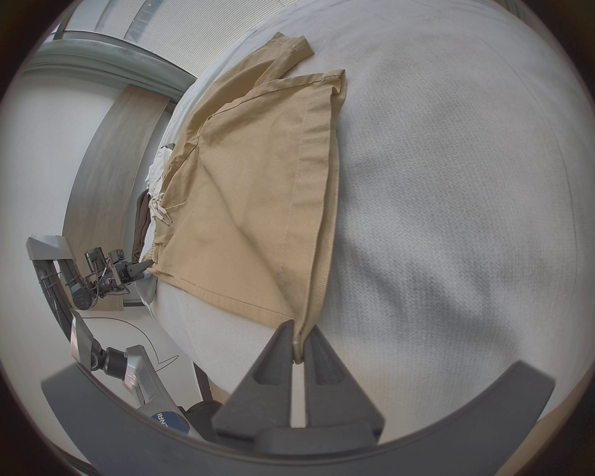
Operator: What's the as-the-crow-flies distance from the spot at pixel (234, 198) to the spot at pixel (362, 170)?
A. 95 cm B. 11 cm C. 47 cm D. 23 cm
Robot: B
Operator: Work out how far the spot at pixel (352, 264) is from the camera's viewpoint.
A. 18 cm B. 10 cm C. 33 cm D. 5 cm
Robot: B
Operator: Do you think the spot at pixel (373, 186) or the spot at pixel (234, 198) is closer to the camera?
A. the spot at pixel (373, 186) B. the spot at pixel (234, 198)
Robot: A
Operator: Need depth of the spot at pixel (362, 170) from the camera.
A. 10 cm B. 5 cm
Robot: A
Operator: Compute the depth of the spot at pixel (358, 175) in camera coordinates.
A. 5 cm B. 1 cm C. 10 cm D. 3 cm
Robot: C
Operator: What distance separates the spot at pixel (190, 313) from the camera?
A. 49 cm B. 23 cm C. 107 cm
Robot: B
